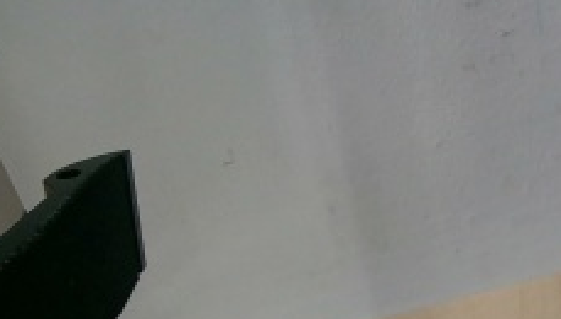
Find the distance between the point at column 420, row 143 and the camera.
24.3 cm
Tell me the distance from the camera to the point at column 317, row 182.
25.1 cm
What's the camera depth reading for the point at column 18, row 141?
25.1 cm
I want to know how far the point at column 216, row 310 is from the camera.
27.6 cm
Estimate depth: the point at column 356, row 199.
25.3 cm
